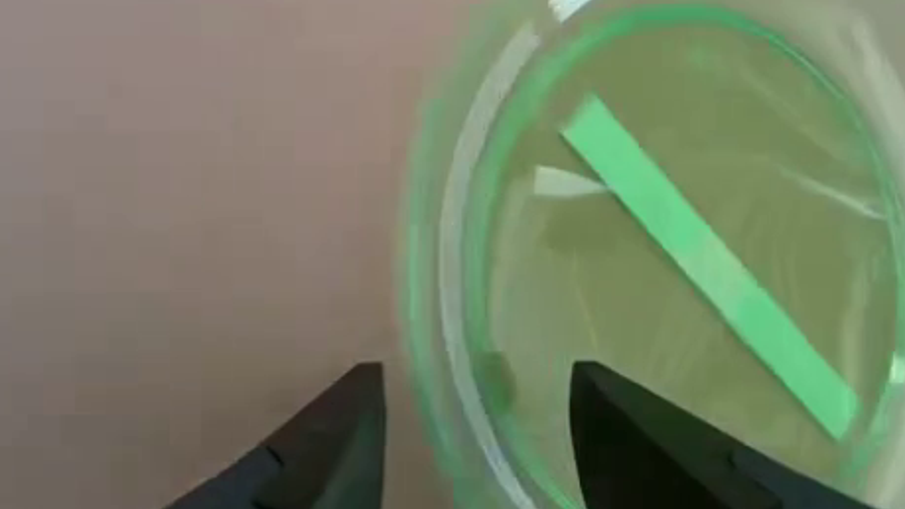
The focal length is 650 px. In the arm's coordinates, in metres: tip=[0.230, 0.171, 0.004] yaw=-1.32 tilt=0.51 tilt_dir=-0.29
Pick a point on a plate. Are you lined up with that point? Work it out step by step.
Plate: at (639, 316)
Spot straight below the gripper: (462, 402)
Gap right in the picture ≈ 0.037 m
Gap up in the picture ≈ 0.016 m
Picture right, in the arm's axes = (cos(yaw), sin(yaw)) = (cos(-1.32), sin(-1.32)) = (0.248, -0.969)
Picture up, in the arm's axes = (-sin(yaw), cos(yaw)) = (0.969, 0.248)
Move = gap right · picture right + gap up · picture up = 0.037 · (0.248, -0.969) + 0.016 · (0.969, 0.248) = (0.025, -0.032) m
Target = tip + move = (0.230, 0.171) + (0.025, -0.032) = (0.255, 0.139) m
Distance to move = √(0.025² + (-0.032)²) = 0.041 m
Lined up (within 0.02 m)? 0.041 ≥ 0.02, so no
